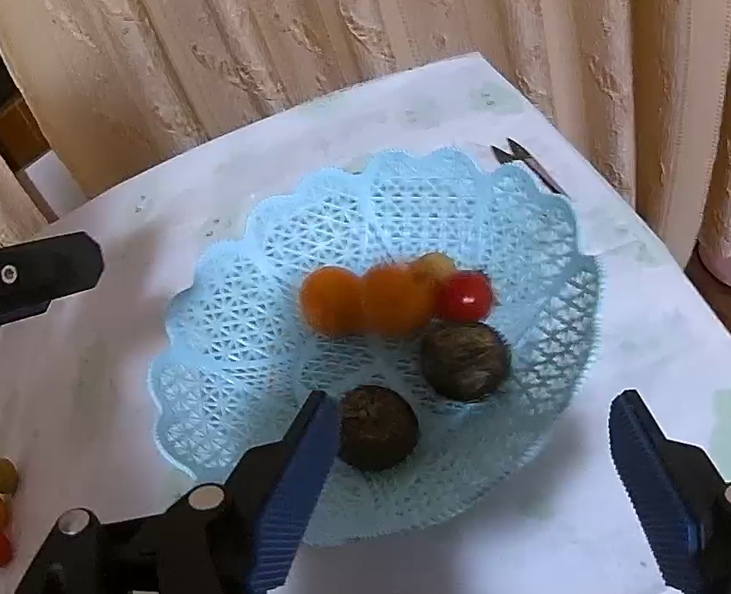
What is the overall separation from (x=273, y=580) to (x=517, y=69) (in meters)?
0.76

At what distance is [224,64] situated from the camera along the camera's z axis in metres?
0.69

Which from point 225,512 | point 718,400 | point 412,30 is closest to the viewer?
point 225,512

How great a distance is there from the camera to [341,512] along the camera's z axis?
17.8cm

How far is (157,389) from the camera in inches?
8.60

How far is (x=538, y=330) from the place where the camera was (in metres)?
0.21

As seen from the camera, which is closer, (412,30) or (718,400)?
(718,400)

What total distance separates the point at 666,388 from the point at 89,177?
0.79 m

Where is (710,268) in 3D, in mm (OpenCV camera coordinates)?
(819, -64, 967)

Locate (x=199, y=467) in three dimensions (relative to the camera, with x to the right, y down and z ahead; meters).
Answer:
(-0.073, 0.071, 0.192)

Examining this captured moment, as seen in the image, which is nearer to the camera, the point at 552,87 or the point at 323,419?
the point at 323,419

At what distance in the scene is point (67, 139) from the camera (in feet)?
2.05

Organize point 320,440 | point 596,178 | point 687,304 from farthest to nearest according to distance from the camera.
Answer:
1. point 596,178
2. point 687,304
3. point 320,440

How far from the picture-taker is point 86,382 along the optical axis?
1.108 feet

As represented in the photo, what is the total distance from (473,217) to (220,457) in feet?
0.58

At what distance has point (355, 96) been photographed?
469 mm

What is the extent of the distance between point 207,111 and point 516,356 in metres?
0.68

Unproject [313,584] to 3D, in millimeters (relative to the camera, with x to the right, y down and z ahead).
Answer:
(-29, 125, 189)

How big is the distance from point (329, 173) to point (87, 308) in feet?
0.91

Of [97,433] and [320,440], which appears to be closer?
[320,440]

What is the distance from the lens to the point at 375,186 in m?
0.28

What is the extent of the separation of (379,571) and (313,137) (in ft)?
1.22

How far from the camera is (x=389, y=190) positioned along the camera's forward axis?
284mm
